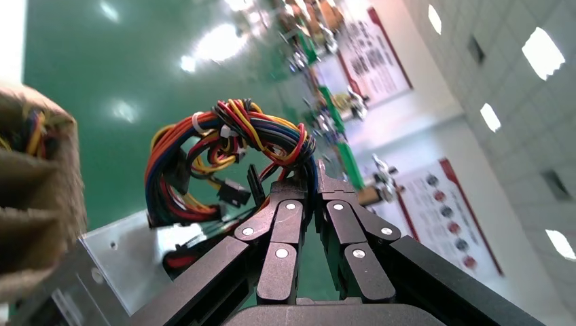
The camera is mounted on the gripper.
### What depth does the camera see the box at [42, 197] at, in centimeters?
43.2

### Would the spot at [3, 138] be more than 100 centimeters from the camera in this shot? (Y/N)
N

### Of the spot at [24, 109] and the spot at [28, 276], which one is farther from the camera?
spot at [24, 109]

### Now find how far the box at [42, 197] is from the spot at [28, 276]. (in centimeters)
13.1

